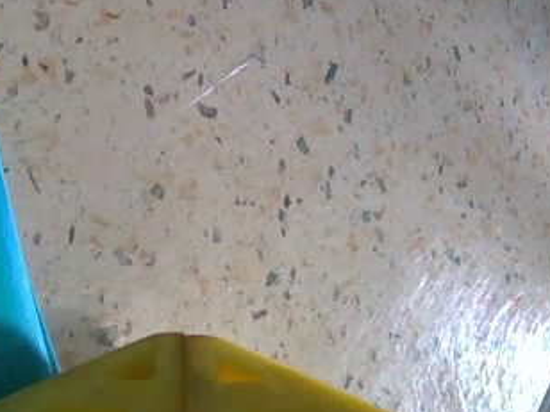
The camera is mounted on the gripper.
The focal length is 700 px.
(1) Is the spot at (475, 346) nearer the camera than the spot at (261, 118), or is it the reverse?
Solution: The spot at (261, 118).
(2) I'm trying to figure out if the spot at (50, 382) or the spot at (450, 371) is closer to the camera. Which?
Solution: The spot at (50, 382).
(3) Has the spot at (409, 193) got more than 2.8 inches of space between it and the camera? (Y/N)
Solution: Y.
